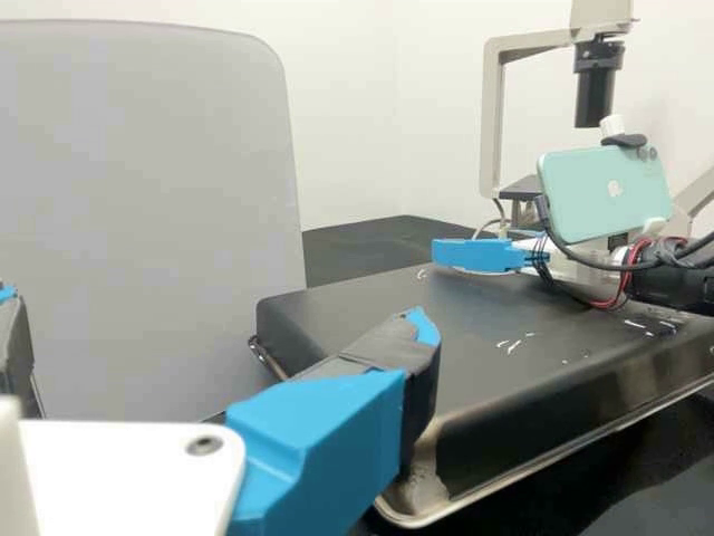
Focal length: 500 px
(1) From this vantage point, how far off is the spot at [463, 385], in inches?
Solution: 13.0 inches
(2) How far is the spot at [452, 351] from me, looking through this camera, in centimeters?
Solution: 38.0 centimeters
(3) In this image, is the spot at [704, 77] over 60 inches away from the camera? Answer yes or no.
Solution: no
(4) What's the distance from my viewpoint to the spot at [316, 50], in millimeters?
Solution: 1326 millimeters
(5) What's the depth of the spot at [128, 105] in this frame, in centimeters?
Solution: 41.7 centimeters
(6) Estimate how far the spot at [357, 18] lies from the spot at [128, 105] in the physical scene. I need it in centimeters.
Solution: 111.3 centimeters
